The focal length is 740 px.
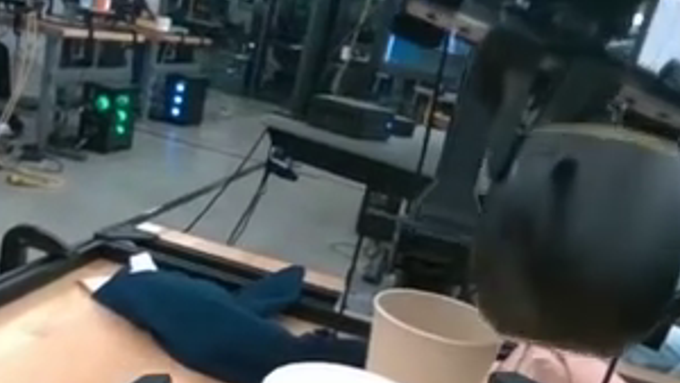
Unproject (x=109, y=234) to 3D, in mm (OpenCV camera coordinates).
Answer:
(-285, 53, 885)

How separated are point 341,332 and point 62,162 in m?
4.468

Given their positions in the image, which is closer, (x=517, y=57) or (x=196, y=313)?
(x=517, y=57)

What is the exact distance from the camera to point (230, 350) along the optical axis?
2.057 feet

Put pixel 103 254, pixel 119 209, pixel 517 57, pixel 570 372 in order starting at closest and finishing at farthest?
1. pixel 517 57
2. pixel 570 372
3. pixel 103 254
4. pixel 119 209

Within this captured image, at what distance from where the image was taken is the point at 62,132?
505.7 cm

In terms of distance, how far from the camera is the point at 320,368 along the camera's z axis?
36.1 centimetres

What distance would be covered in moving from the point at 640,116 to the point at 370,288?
50.1 cm

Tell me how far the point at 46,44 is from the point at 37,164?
31.20 inches

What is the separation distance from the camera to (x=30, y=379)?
547 millimetres

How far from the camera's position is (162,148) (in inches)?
215.47

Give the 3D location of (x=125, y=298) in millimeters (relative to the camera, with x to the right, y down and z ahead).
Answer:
(-214, 105, 707)

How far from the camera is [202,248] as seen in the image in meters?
0.938

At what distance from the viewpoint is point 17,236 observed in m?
0.780

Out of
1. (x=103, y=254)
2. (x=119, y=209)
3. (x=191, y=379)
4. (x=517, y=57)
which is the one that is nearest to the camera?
(x=517, y=57)

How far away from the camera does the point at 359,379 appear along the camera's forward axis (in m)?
0.363

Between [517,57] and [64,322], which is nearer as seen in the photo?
[517,57]

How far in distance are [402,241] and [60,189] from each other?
3.827 meters

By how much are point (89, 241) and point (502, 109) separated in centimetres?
56.8

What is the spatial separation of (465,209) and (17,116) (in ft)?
15.109

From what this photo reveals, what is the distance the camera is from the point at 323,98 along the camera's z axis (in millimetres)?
1336

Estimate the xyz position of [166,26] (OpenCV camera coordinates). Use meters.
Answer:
(-1.254, -1.173, 5.328)
